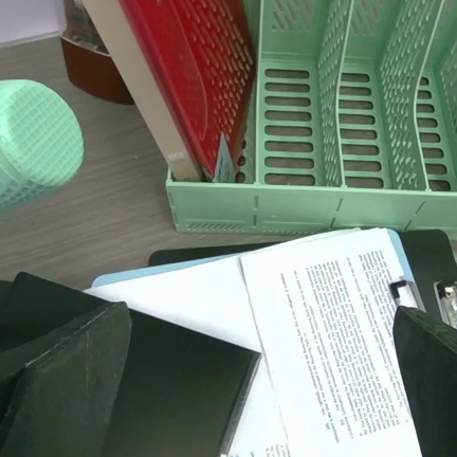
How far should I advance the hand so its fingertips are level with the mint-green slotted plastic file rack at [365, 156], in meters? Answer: 0.36 m or so.
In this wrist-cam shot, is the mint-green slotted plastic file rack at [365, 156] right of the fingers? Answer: yes
